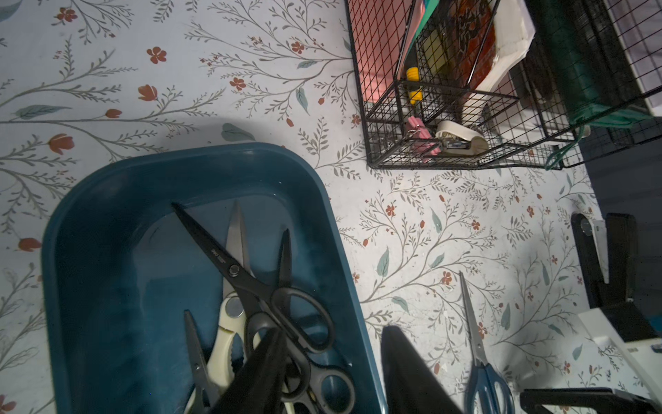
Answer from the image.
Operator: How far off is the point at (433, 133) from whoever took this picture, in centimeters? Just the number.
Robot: 31.7
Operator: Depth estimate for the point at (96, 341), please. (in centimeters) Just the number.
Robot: 13.6
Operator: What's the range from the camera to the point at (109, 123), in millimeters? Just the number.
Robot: 198
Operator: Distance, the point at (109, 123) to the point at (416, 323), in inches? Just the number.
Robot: 13.6
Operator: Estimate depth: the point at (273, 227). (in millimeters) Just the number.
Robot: 226
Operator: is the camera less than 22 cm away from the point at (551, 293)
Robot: No
